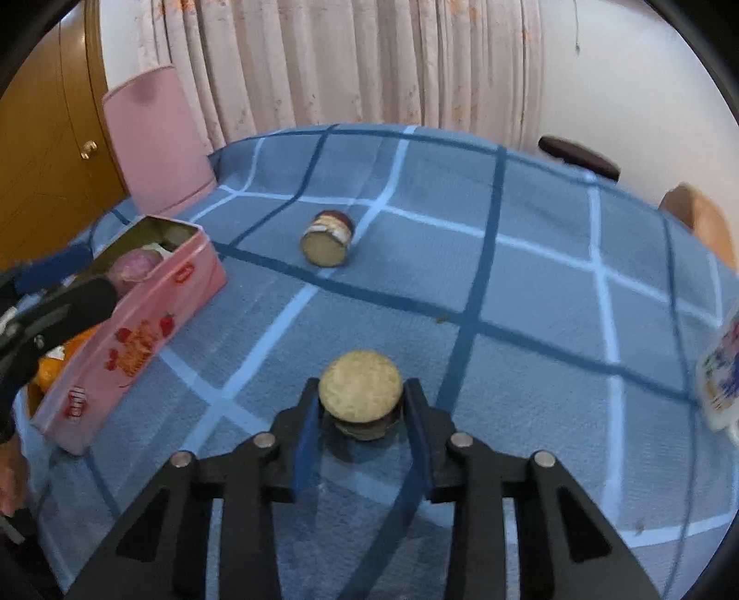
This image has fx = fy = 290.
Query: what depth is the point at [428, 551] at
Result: about 83 millimetres
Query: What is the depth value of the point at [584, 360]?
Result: about 129 millimetres
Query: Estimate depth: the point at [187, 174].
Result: about 303 millimetres
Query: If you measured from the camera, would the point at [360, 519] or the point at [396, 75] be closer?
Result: the point at [360, 519]
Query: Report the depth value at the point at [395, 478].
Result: about 106 millimetres
